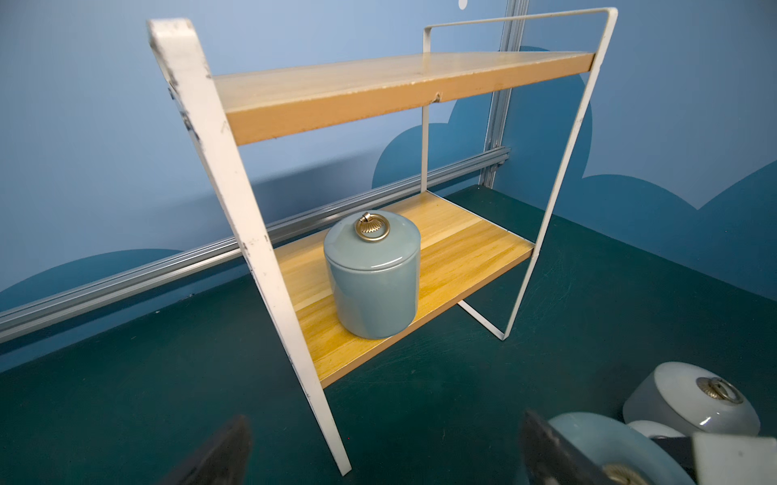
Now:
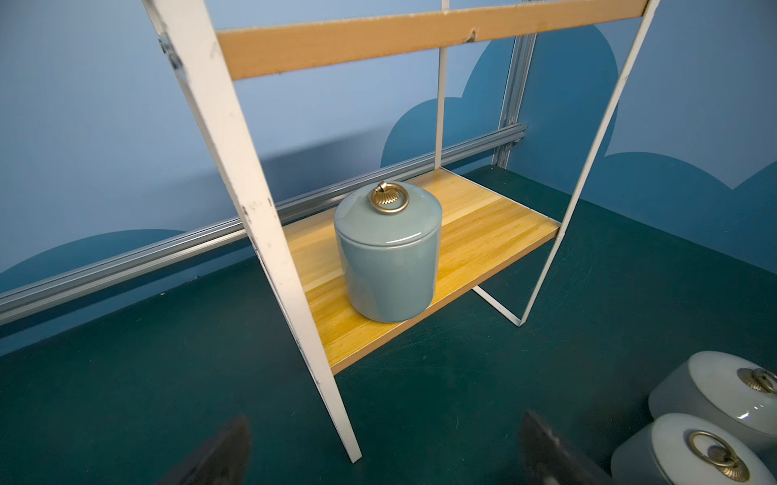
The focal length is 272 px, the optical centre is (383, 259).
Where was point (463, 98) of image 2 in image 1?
[449, 123]
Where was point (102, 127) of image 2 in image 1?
[105, 154]
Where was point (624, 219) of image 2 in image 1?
[601, 236]
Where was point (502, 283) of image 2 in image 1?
[486, 298]
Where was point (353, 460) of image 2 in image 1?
[343, 472]
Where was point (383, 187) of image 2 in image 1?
[367, 217]
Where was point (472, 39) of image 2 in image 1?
[438, 100]
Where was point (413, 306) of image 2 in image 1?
[396, 324]
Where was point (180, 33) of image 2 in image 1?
[200, 117]
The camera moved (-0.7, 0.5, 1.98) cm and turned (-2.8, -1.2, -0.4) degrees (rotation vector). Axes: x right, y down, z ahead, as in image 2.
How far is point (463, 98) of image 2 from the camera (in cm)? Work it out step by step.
In image 1: (449, 123)
Lens distortion: small, but non-square pixels can throw off triangulation
Depth by eye ~ 67.2 cm
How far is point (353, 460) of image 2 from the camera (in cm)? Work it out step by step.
In image 1: (343, 472)
Lens distortion: small, but non-square pixels can throw off triangulation
Depth by eye ~ 27.8 cm
